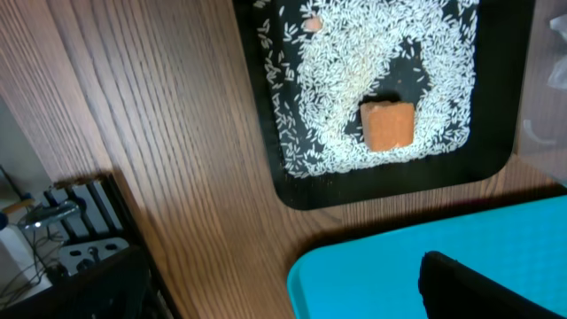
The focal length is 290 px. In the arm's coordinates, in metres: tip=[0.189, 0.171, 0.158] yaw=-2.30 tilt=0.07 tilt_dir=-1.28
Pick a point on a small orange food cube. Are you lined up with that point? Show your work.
Small orange food cube: pixel (386, 116)
Going straight down, the gripper lands at: (276, 127)
Offset right in the image ≈ 0.084 m
Offset up in the image ≈ 0.015 m
Image right, in the arm's axes = (cos(yaw), sin(yaw)) = (cos(-2.30), sin(-2.30)) = (-0.666, -0.746)
Image up, in the arm's axes = (-sin(yaw), cos(yaw)) = (0.746, -0.666)
Move = offset right × image right + offset up × image up = 0.084 × (-0.666, -0.746) + 0.015 × (0.746, -0.666) = (-0.045, -0.073) m
Goal = tip + move = (0.189, 0.171) + (-0.045, -0.073) = (0.144, 0.098) m
Distance to move = √((-0.045)² + (-0.073)²) = 0.086 m
Lined up (within 0.02 m)? 0.086 ≥ 0.02, so no
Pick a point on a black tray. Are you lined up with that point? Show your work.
Black tray: pixel (467, 165)
Going straight down, the gripper lands at: (276, 127)
Offset right in the image ≈ 0.174 m
Offset up in the image ≈ -0.035 m
Image right, in the arm's axes = (cos(yaw), sin(yaw)) = (cos(-2.30), sin(-2.30)) = (-0.666, -0.746)
Image up, in the arm's axes = (-sin(yaw), cos(yaw)) = (0.746, -0.666)
Move = offset right × image right + offset up × image up = 0.174 × (-0.666, -0.746) + (-0.035) × (0.746, -0.666) = (-0.142, -0.106) m
Goal = tip + move = (0.189, 0.171) + (-0.142, -0.106) = (0.047, 0.065) m
Distance to move = √((-0.142)² + (-0.106)²) = 0.177 m
Lined up (within 0.02 m)? 0.177 ≥ 0.02, so no
